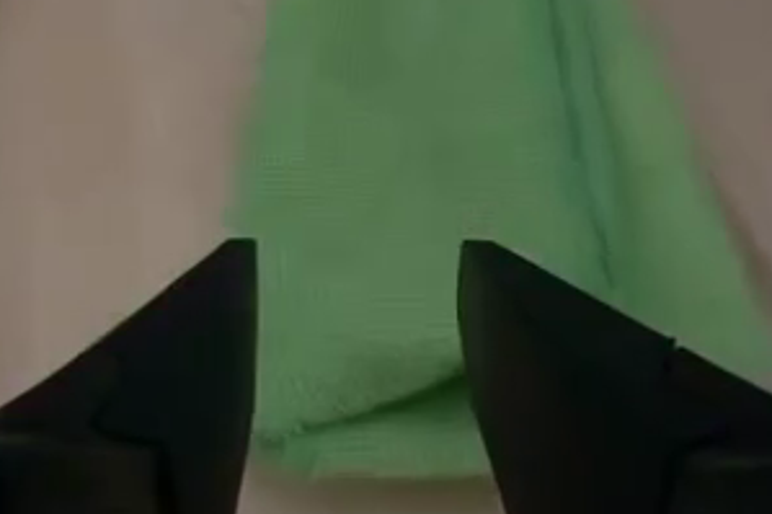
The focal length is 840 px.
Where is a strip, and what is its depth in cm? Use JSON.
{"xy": [370, 422], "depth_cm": 17.2}
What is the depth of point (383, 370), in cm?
17.5
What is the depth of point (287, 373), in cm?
17.7
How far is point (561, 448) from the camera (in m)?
0.076
